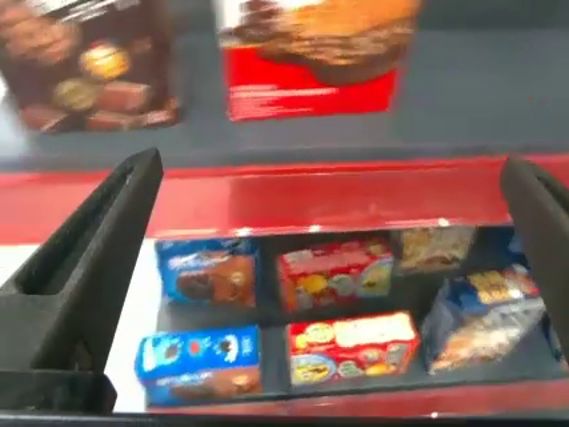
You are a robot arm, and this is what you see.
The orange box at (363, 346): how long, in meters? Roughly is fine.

My estimate is 0.15 m.

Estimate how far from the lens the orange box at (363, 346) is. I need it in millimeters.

I'd say 479 mm.

